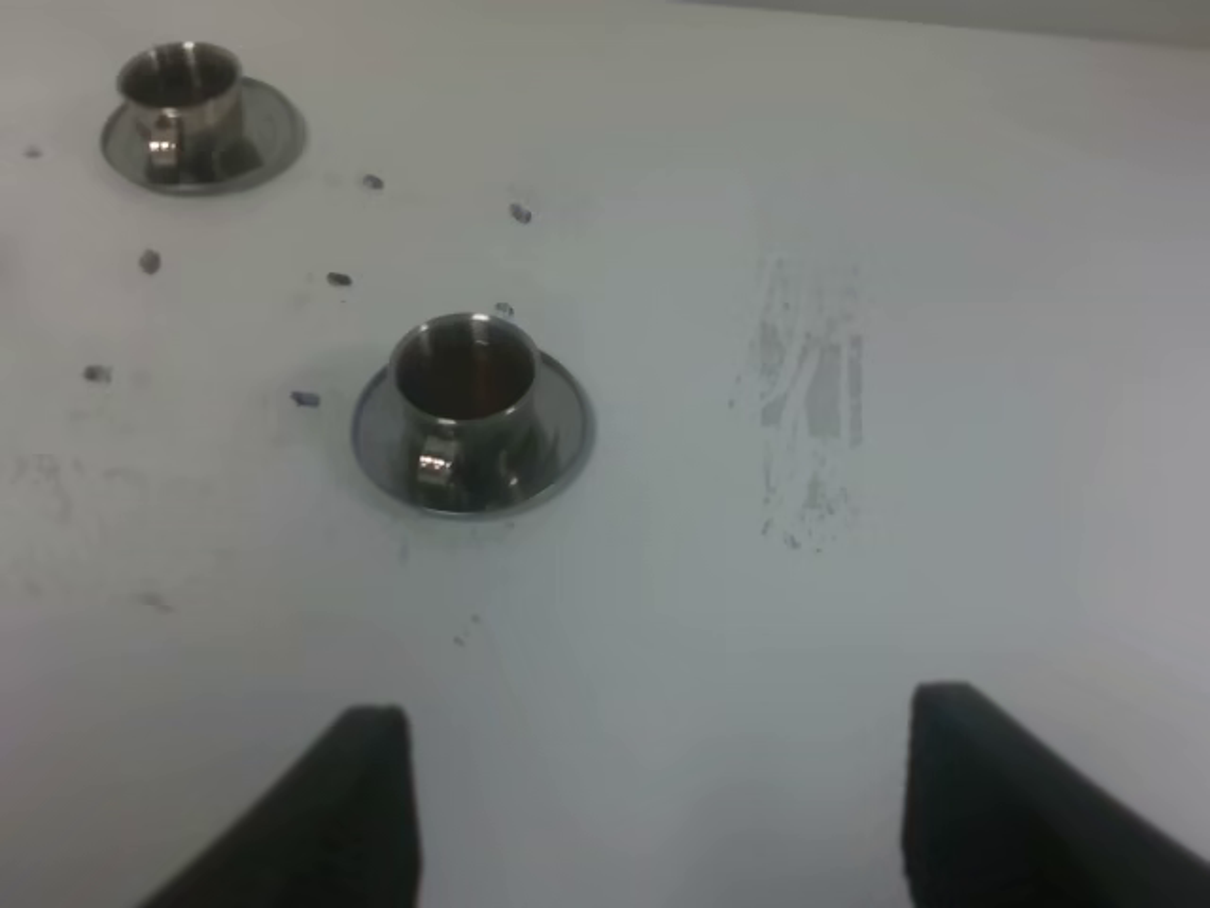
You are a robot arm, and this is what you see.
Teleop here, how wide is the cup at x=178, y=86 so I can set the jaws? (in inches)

2.0 in

